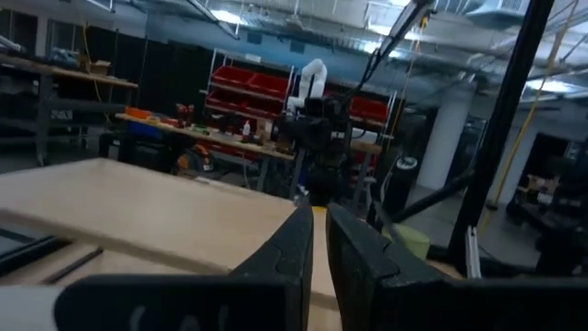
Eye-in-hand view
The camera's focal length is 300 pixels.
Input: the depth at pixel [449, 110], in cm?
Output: 422.9
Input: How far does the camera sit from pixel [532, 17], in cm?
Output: 68.5
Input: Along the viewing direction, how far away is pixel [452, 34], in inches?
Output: 151.8
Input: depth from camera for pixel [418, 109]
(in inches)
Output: 168.3
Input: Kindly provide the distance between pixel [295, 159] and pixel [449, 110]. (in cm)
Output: 267.1
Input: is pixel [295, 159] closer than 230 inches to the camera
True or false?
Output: true
